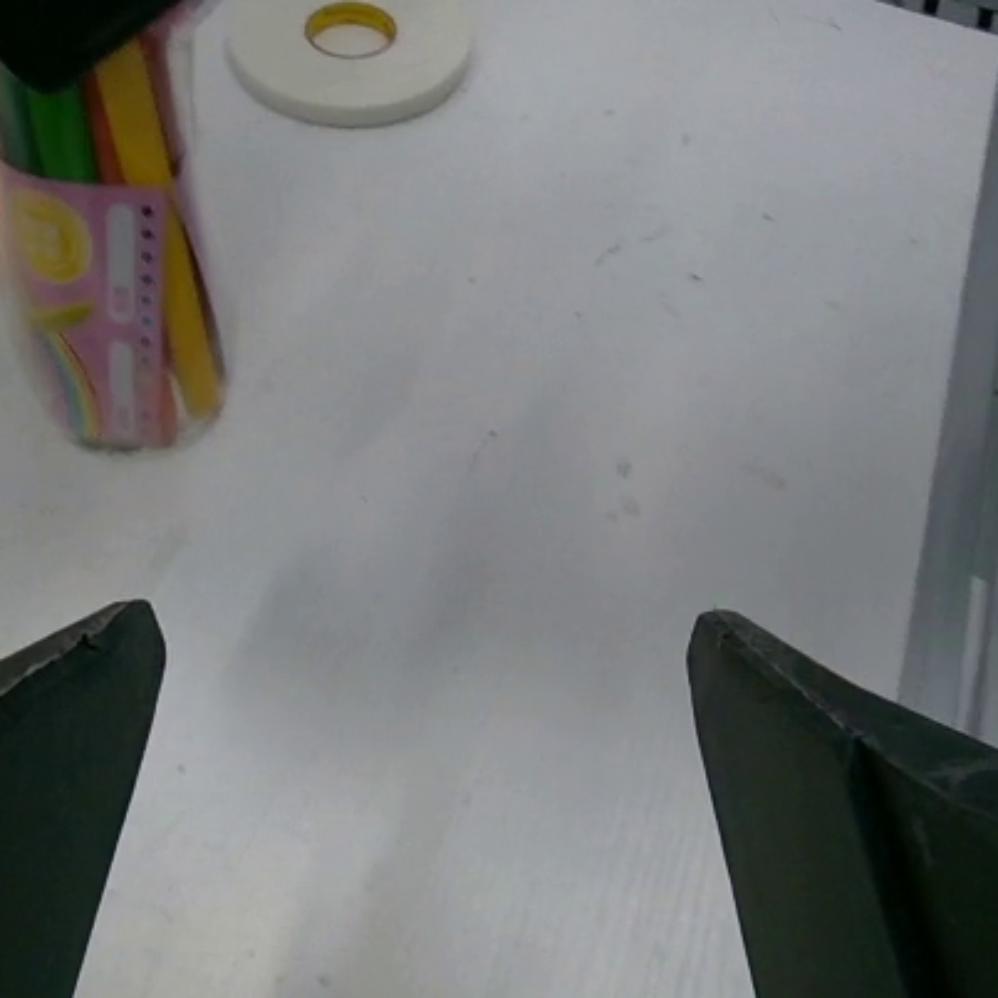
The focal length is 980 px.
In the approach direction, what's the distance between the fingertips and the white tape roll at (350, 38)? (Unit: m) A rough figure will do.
Approximately 0.38 m
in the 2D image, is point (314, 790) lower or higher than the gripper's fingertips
Lower
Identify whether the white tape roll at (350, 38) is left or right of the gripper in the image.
Left
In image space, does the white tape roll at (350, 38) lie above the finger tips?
Yes
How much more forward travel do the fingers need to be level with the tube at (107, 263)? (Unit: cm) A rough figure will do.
Approximately 8 cm
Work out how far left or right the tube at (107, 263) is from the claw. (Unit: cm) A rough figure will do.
Left 6 cm
